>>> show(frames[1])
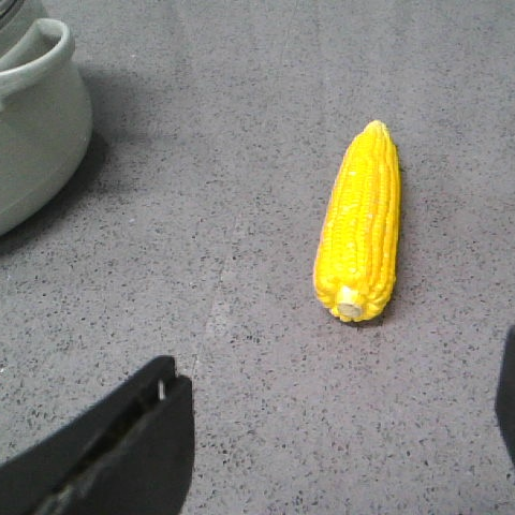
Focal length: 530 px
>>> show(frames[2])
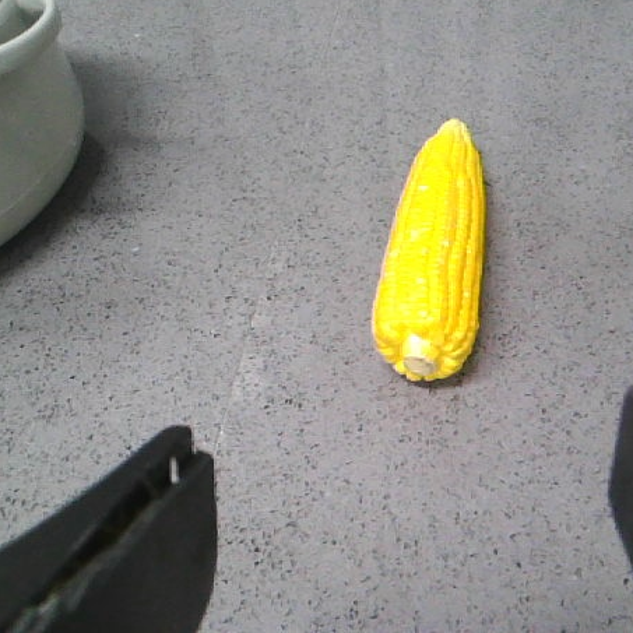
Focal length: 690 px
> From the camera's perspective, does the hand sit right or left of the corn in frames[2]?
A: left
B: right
A: left
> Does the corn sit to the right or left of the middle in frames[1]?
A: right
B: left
A: right
